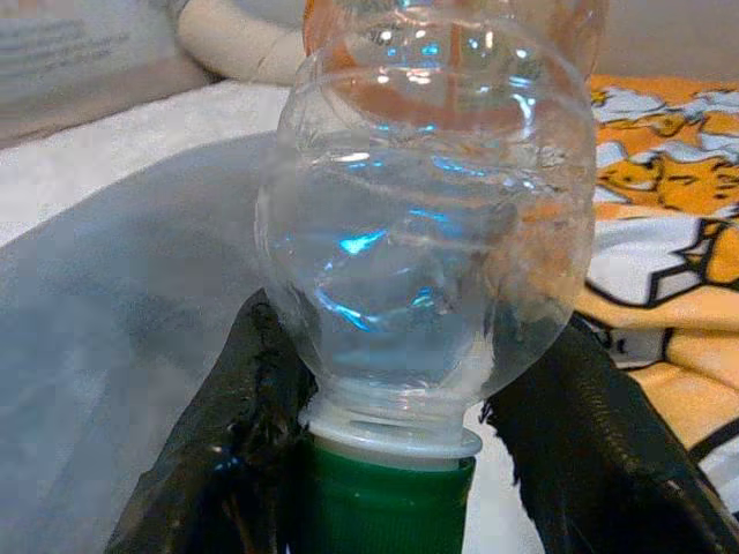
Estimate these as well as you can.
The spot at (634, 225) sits 329 millimeters from the camera.
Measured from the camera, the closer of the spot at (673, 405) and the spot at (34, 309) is the spot at (34, 309).
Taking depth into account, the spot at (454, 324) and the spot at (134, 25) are 1056 millimeters apart.
